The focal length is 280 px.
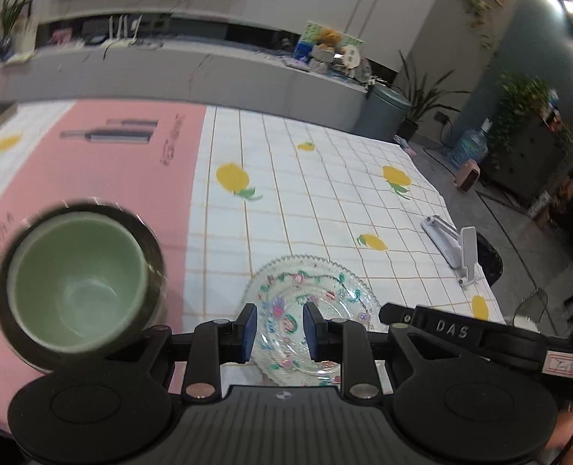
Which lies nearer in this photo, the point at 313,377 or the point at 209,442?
the point at 209,442

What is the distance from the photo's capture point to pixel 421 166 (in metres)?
1.79

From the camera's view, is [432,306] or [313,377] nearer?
[313,377]

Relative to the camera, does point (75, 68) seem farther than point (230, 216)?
Yes

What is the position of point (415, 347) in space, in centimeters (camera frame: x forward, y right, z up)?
(8.3, 4.5, -3.9)

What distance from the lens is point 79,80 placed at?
105.6 cm

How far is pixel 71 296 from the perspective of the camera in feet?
0.51

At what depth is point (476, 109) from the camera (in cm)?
184.4

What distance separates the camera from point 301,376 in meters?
0.21

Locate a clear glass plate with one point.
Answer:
(343, 296)

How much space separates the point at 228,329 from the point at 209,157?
0.35m

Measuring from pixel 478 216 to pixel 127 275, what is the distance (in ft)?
6.76

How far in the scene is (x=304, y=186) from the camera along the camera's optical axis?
0.42 meters

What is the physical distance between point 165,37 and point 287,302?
1702 millimetres

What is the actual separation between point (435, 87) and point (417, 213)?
161.4cm

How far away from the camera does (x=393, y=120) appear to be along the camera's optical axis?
4.599ft

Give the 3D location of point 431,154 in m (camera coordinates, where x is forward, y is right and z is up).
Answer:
(2.071, 1.224, 0.665)

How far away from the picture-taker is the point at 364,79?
1.55 metres
